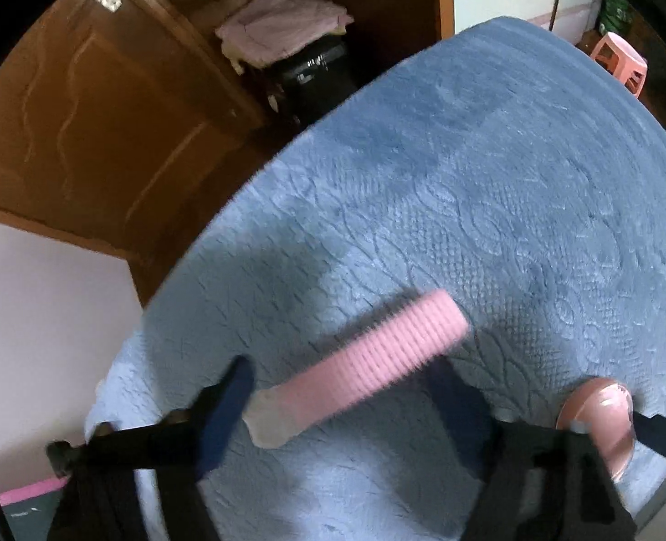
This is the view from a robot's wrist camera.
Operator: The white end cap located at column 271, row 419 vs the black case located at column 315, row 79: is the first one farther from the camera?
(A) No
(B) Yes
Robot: A
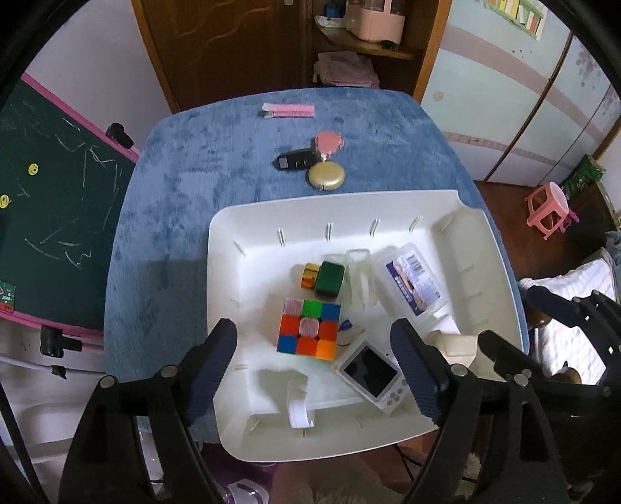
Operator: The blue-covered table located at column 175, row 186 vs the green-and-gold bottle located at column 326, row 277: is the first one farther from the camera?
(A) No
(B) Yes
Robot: B
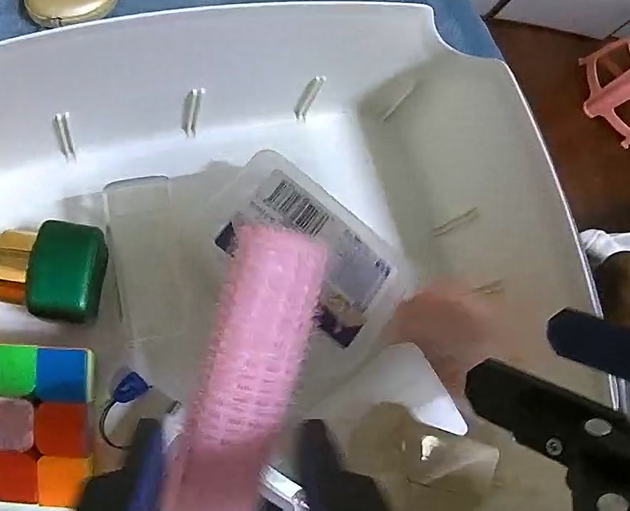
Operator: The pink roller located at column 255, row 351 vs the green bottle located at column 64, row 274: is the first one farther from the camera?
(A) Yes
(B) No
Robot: B
